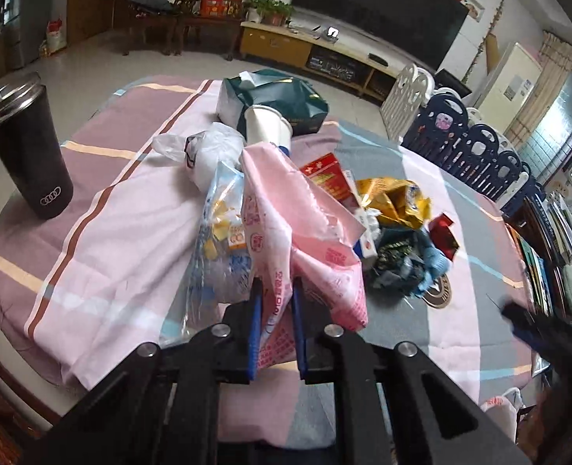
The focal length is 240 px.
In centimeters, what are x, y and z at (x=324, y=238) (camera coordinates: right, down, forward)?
(2.0, 0.3, 12.5)

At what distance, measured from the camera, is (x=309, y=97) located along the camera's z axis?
33.8 cm

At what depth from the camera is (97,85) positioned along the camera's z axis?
3.815 ft

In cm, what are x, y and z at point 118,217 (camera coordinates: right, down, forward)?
(-17.0, -1.4, 20.2)

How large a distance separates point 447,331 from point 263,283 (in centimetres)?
28.2

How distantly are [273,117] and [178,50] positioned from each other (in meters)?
2.312

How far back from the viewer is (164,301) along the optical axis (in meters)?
0.180

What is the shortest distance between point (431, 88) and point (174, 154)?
1576mm

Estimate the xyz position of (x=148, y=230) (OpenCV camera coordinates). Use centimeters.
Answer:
(-13.3, -0.1, 20.7)

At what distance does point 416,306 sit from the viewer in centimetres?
25.4

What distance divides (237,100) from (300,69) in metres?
2.170

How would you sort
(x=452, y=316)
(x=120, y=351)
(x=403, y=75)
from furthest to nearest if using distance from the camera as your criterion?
(x=403, y=75) → (x=452, y=316) → (x=120, y=351)

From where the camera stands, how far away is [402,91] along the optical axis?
59.16 inches

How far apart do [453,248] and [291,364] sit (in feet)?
0.890

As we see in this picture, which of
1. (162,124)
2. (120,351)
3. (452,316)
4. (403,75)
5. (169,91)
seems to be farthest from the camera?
(403,75)

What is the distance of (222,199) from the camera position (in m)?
0.196

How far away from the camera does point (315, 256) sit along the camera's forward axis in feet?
0.403

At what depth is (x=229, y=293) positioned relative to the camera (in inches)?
6.91

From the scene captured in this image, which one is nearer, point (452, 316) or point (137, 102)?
point (452, 316)

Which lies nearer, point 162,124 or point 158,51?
point 162,124

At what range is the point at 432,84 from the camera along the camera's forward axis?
43.48 inches

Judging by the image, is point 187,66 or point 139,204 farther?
point 187,66

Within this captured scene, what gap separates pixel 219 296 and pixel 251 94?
263 mm
